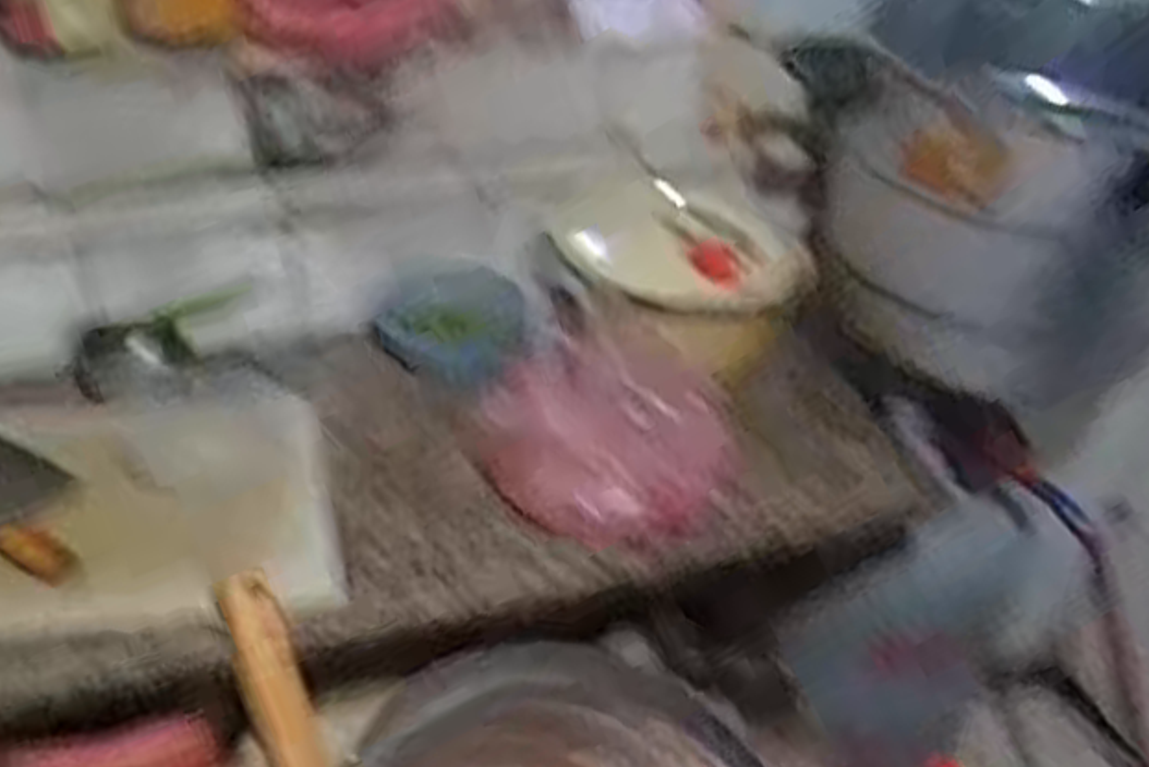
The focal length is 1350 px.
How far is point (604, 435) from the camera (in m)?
1.12
